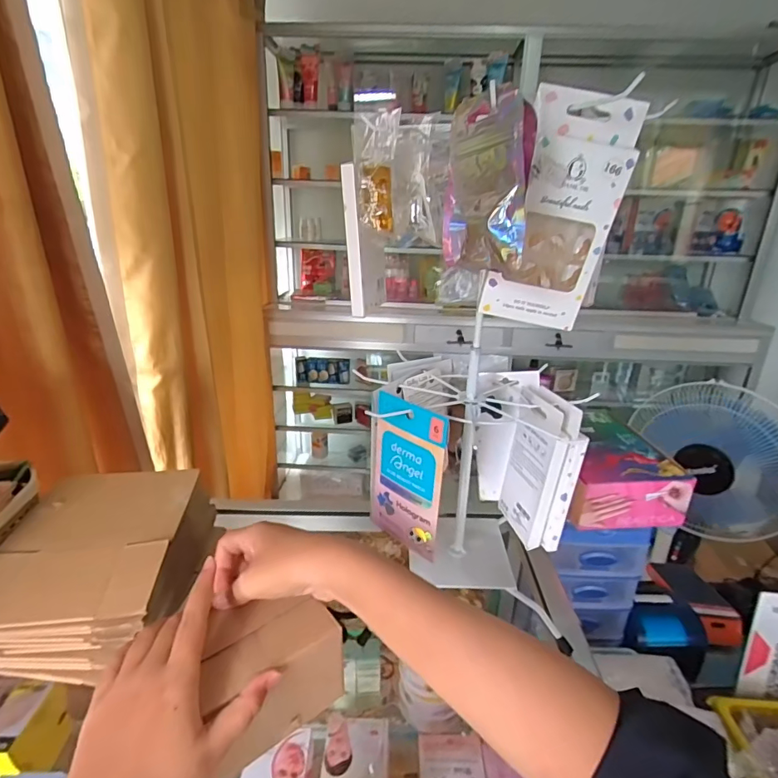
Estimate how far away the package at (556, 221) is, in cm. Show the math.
Opposite edges: (597, 91), (532, 324)
True span ≈ 16.0 cm
Span in pixels = √((597 − 532)² + (324 − 91)²) = 242 px
Focal length ≈ 470 px
Depth = focal length × true span / span in pixels = 470 × 16.0 / 242 = 31.1 cm
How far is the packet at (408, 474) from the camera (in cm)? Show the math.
Opposite edges: (380, 389), (430, 558)
True span ≈ 15.8 cm
Span in pixels = √((430 − 380)² + (558 − 389)²) = 176 px
Depth = focal length × true span / span in pixels = 470 × 15.8 / 176 = 42.2 cm
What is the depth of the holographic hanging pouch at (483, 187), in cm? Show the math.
Opposite edges: (496, 85), (475, 271)
True span ≈ 11.1 cm
Span in pixels = √((496 − 475)² + (271 − 85)²) = 187 px
Depth = focal length × true span / span in pixels = 470 × 11.1 / 187 = 27.9 cm
